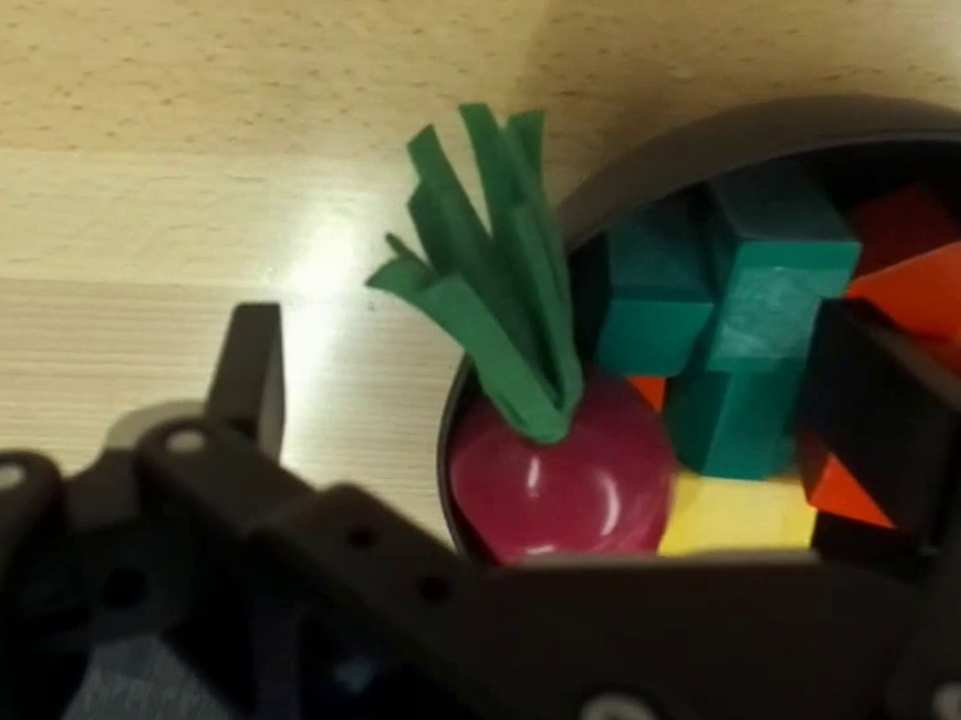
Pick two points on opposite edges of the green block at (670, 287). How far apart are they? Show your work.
True size ≈ 2.3 cm
Opposite edges: (607, 283), (712, 291)
Apparent size = sqrt((712 - 607)^2 + (291 - 283)^2) = 105 px
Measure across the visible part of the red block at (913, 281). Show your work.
True size ≈ 3.3 cm
Opposite edges: (885, 197), (932, 339)
Apparent size = sqrt((932 - 885)^2 + (339 - 197)^2) = 150 px
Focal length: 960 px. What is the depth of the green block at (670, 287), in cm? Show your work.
Distance = focal length * true size / apparent size = 960 * 2.3 / 105 = 21.0 cm
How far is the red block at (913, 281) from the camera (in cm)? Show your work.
Distance = focal length * true size / apparent size = 960 * 3.3 / 150 = 21.1 cm
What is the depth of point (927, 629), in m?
0.074
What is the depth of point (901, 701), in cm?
6.9
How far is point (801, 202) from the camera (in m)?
0.206
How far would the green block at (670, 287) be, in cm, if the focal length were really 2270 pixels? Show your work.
Distance = focal length * true size / apparent size = 2270 * 2.3 / 105 = 49.7 cm
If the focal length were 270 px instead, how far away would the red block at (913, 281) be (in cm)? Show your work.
Distance = focal length * true size / apparent size = 270 * 3.3 / 150 = 5.9 cm
